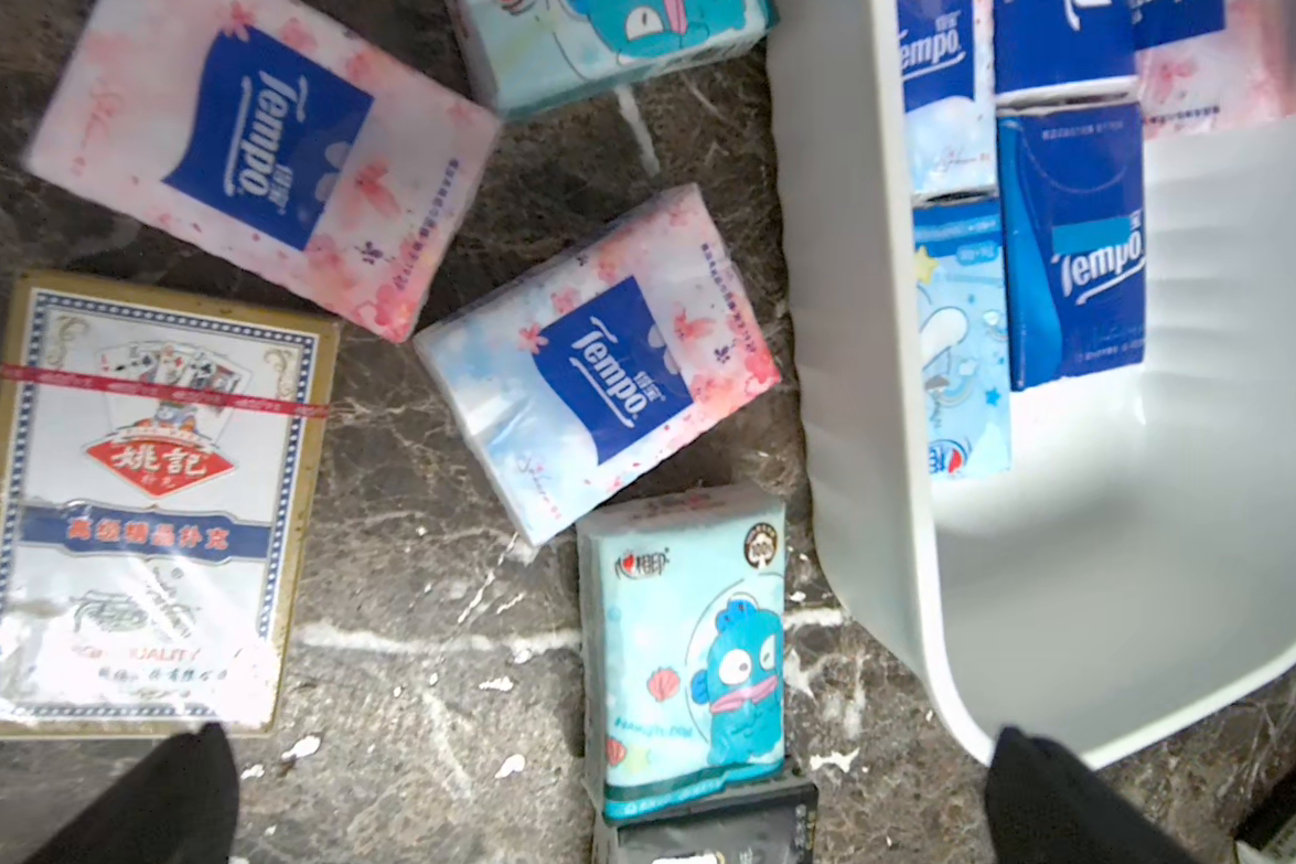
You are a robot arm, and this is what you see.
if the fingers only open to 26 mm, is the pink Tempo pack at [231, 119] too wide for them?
Yep
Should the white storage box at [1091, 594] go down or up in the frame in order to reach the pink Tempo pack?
Up
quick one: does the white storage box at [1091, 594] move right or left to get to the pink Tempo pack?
Left
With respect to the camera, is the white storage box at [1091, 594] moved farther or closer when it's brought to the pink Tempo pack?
Closer
